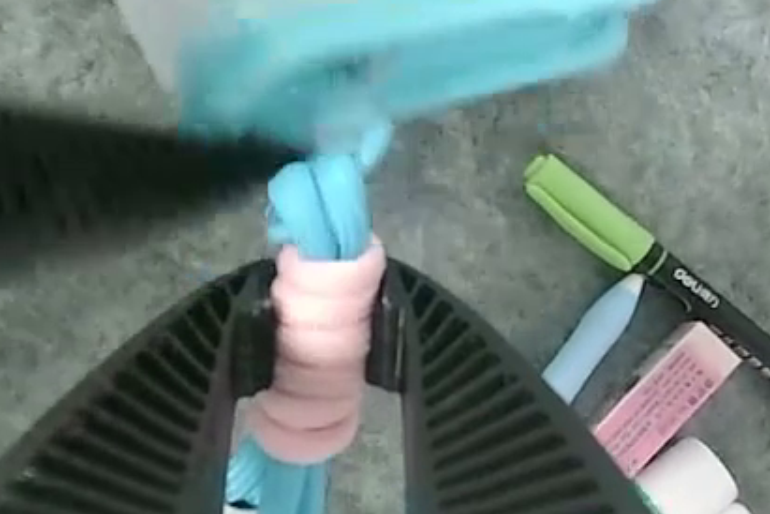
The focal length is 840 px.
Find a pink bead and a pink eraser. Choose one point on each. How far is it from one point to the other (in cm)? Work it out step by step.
Pink bead: at (319, 340), depth ~ 12.0 cm
Pink eraser: at (664, 396), depth ~ 24.5 cm
Difference across the image ~ 10.1 cm
Depth difference = 24.5 - 12.0 = 12.5 cm
Straight-line distance = sqrt(difference across the image**2 + depth difference**2) = sqrt(10.1**2 + 12.5**2) = 16.1 cm
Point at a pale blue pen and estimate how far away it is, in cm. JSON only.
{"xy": [592, 340], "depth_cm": 24.8}
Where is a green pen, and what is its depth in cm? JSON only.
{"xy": [695, 306], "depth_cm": 25.0}
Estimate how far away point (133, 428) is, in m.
0.093
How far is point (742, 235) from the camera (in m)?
0.259
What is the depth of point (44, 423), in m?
0.092
